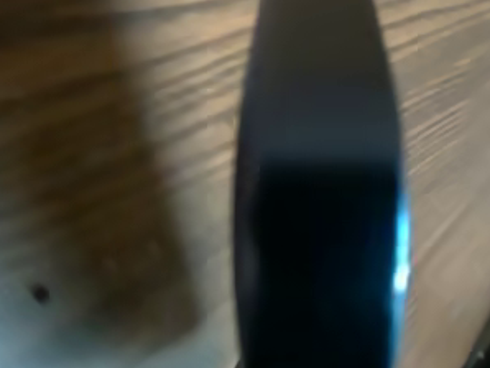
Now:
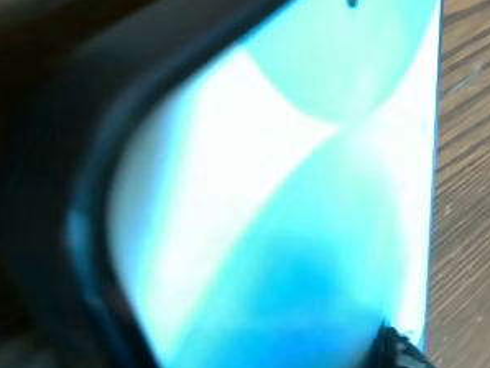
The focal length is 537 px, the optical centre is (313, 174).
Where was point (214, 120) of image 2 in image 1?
out of view
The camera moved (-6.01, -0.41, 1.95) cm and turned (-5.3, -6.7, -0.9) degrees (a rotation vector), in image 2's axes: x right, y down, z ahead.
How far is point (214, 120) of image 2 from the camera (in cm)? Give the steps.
Match in image 1: out of view, so can't triangulate
Depth ≈ 5.0 cm
